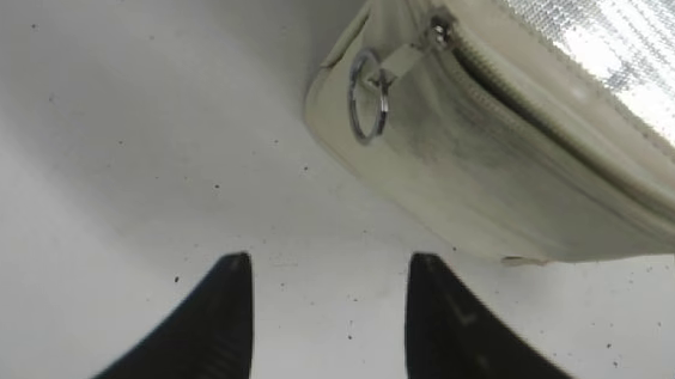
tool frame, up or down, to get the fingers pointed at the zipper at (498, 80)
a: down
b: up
b: up
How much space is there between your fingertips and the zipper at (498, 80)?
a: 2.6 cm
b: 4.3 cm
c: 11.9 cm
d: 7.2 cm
d: 7.2 cm
